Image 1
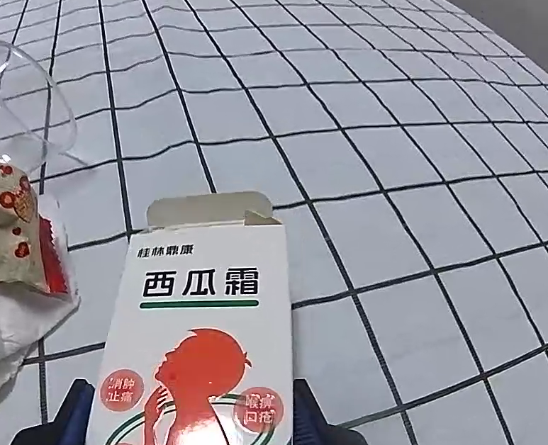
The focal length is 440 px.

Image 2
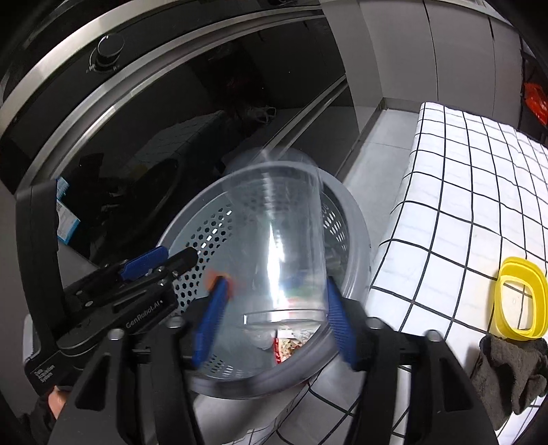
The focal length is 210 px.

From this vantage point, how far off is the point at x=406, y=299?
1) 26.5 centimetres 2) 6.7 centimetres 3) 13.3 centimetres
3) 13.3 centimetres
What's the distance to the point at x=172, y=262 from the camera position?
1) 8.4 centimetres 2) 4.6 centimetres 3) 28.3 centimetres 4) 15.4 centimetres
4) 15.4 centimetres
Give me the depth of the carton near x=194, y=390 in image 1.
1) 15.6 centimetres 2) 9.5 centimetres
2) 9.5 centimetres
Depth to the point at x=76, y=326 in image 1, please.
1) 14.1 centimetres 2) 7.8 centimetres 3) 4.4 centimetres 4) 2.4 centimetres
1) 14.1 centimetres
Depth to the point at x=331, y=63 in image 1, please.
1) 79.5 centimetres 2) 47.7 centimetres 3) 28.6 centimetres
3) 28.6 centimetres
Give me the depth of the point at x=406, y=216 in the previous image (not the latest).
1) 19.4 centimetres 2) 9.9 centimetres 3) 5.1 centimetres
1) 19.4 centimetres
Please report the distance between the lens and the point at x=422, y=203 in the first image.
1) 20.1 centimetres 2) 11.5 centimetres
1) 20.1 centimetres
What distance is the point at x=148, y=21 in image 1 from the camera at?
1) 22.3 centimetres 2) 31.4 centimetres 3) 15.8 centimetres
2) 31.4 centimetres
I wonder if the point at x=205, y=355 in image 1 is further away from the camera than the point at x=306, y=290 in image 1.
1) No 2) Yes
1) No
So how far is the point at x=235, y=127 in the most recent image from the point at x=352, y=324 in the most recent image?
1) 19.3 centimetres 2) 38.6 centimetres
2) 38.6 centimetres
